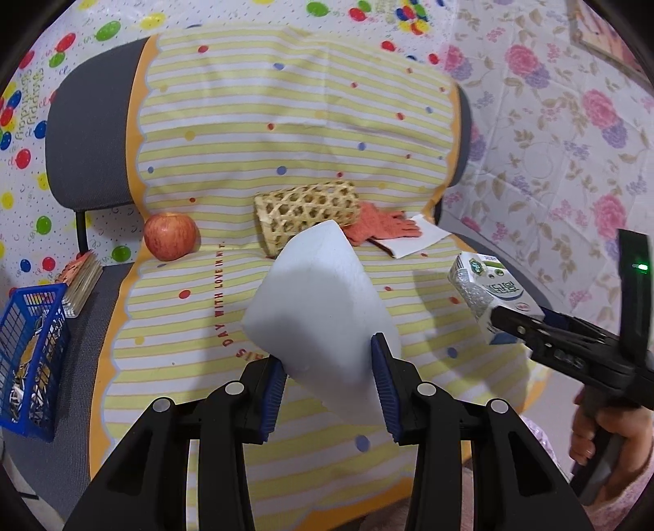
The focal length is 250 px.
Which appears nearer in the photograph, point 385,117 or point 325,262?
point 325,262

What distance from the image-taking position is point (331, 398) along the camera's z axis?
11.0 centimetres

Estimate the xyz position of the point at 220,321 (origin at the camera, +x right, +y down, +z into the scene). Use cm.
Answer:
(-10.6, 4.2, 22.7)

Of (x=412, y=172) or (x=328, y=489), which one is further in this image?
(x=412, y=172)

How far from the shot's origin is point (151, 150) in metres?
0.24

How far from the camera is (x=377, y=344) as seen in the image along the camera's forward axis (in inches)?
4.14

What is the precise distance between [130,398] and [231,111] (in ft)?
1.12

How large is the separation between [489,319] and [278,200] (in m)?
0.27

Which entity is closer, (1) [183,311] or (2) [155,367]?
(2) [155,367]

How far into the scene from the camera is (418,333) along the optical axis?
0.25m

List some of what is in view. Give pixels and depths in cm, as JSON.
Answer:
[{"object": "striped cloth", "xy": [229, 327], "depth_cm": 22.3}]

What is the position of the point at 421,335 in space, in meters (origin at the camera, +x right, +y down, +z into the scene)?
(0.097, 0.060, 0.249)

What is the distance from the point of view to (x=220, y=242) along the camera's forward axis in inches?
14.52

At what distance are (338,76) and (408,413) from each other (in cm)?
41.6

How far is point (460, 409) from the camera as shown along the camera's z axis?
6.4 centimetres

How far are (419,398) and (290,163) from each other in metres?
0.35

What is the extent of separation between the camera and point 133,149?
231 millimetres

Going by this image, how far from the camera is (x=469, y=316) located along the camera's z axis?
288mm
